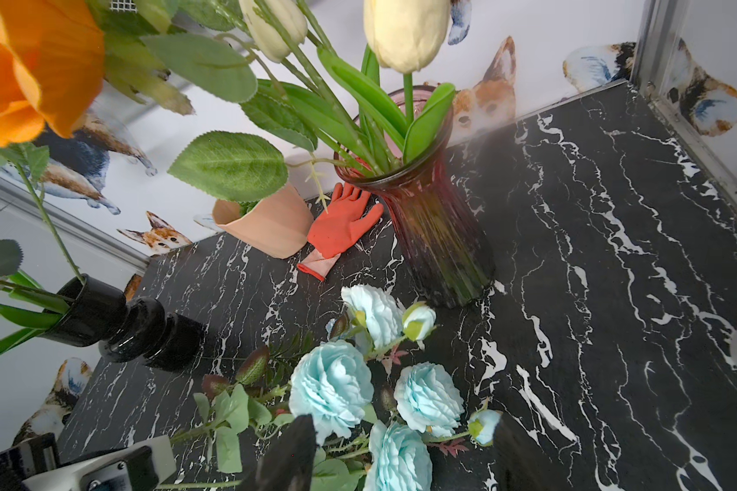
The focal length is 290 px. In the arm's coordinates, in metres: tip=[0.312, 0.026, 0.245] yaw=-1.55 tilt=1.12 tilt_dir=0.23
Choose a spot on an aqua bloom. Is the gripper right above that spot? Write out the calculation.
Aqua bloom: pixel (397, 484)
Where the gripper would land: (507, 466)
Offset right in the image ≈ -0.082 m
Offset up in the image ≈ -0.014 m
Image right, in the arm's axes = (cos(yaw), sin(yaw)) = (cos(-1.55), sin(-1.55)) = (0.021, -1.000)
Image up, in the arm's axes = (-sin(yaw), cos(yaw)) = (1.000, 0.021)
Move = offset right * image right + offset up * image up = -0.082 * (0.021, -1.000) + (-0.014) * (1.000, 0.021) = (-0.016, 0.082) m
Goal = tip + move = (0.312, 0.026) + (-0.016, 0.082) = (0.296, 0.108) m
Distance to move = sqrt((-0.016)^2 + 0.082^2) = 0.084 m
Lined up (within 0.02 m)? 0.084 >= 0.02, so no
